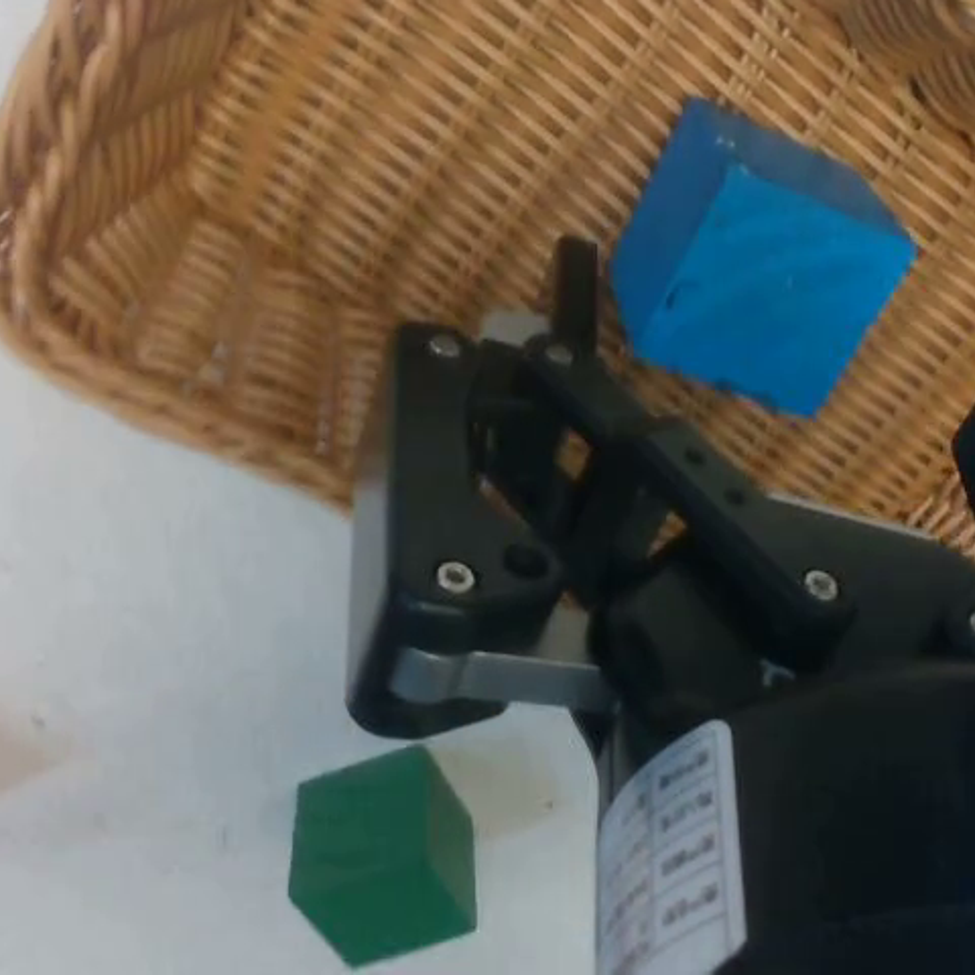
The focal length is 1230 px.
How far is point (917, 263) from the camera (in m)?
0.341
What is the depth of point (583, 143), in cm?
30.8
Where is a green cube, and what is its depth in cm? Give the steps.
Location: (382, 858)
Edges: (289, 888), (471, 830)
Apparent span = √((471 − 289)² + (888 − 830)²) = 191 px
Actual span ≈ 7.1 cm
Depth = focal length × actual span / apparent span = 1230 × 7.1 / 191 = 45.7 cm
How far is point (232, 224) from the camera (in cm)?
30.9
